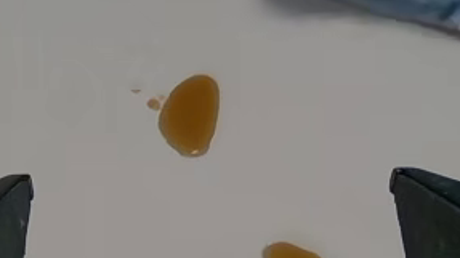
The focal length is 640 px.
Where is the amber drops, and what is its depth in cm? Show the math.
Location: (188, 114)
Edge pixels: (159, 115), (217, 115)
Size in the image = 217 - 159 = 58 px
Real size ≈ 3.0 cm
Depth = focal length * real size / size in the image = 640 * 3.0 / 58 = 33.1 cm
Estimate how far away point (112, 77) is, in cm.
35.1
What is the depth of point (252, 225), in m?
0.289
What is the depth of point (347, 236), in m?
0.286
